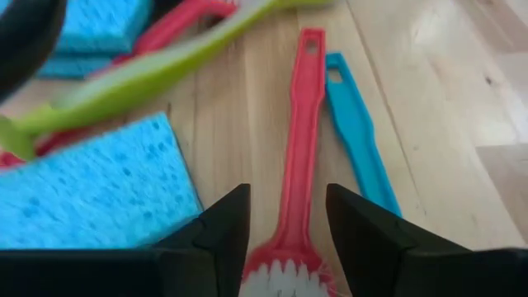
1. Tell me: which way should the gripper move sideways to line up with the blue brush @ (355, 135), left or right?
Right.
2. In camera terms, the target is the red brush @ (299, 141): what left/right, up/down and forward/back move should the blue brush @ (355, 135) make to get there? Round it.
Left 3 cm, then down 0 cm, then back 1 cm.
